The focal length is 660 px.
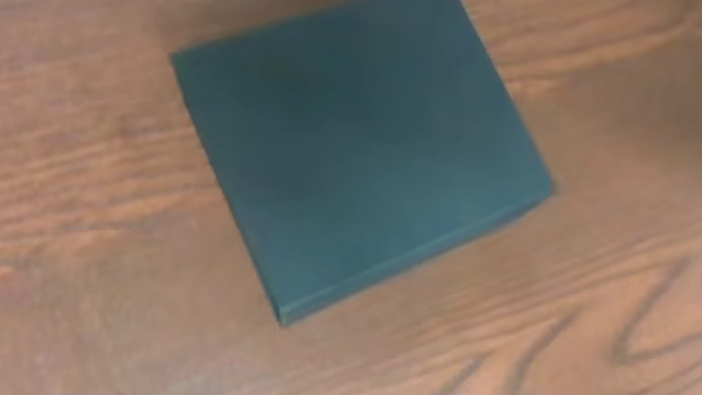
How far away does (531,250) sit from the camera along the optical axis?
0.51 meters

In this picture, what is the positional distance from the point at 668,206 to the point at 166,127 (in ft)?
1.34

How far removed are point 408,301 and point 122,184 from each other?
0.22 metres

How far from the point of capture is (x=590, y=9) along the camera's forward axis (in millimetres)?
575

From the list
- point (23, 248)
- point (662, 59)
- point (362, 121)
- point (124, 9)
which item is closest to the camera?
point (362, 121)

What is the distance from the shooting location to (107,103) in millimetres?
504

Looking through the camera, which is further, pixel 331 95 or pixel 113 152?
pixel 113 152

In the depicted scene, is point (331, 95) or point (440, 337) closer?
point (331, 95)

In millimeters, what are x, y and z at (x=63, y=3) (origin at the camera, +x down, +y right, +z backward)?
(-147, -214, -522)

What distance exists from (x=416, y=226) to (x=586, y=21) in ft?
0.95

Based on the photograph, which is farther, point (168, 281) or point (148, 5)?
point (148, 5)

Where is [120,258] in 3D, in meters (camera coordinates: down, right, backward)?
(0.043, -0.158, -0.474)

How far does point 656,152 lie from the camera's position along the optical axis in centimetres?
54.3

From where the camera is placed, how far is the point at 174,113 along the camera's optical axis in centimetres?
50.7

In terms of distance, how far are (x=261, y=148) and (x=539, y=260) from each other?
23.6 cm

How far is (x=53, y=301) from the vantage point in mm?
463

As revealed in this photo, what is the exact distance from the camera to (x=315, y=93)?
43.3 centimetres

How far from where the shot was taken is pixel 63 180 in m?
0.48

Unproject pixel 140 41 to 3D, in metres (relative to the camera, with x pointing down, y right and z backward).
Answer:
(-0.118, -0.158, -0.520)

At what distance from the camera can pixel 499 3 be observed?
56.6 cm

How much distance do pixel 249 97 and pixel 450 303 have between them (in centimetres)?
20.9

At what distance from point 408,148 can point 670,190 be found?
10.20 inches

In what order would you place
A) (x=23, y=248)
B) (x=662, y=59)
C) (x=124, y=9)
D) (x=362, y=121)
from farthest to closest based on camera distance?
(x=662, y=59) → (x=124, y=9) → (x=23, y=248) → (x=362, y=121)
